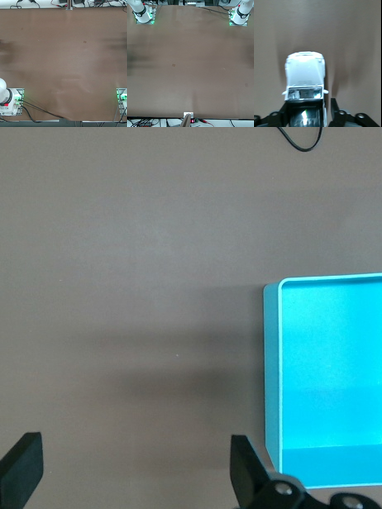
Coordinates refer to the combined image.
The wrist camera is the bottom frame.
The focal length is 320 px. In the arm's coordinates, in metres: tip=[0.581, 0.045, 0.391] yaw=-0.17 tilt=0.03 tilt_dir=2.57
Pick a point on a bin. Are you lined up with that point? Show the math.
Bin: at (270, 374)
Going straight down, the gripper lands at: (158, 337)
Gap right in the picture ≈ 0.182 m
Gap up in the picture ≈ -0.056 m
Picture right, in the arm's axes = (cos(yaw), sin(yaw)) = (cos(-0.17), sin(-0.17)) = (0.986, -0.169)
Picture up, in the arm's axes = (-sin(yaw), cos(yaw)) = (0.169, 0.986)
Move = gap right × picture right + gap up × picture up = 0.182 × (0.986, -0.169) + (-0.056) × (0.169, 0.986) = (0.170, -0.086) m
Target = tip + move = (0.581, 0.045) + (0.170, -0.086) = (0.751, -0.041) m
Length of the move = √(0.170² + (-0.086)²) = 0.191 m
Lined up (within 0.02 m)? 0.191 ≥ 0.02, so no
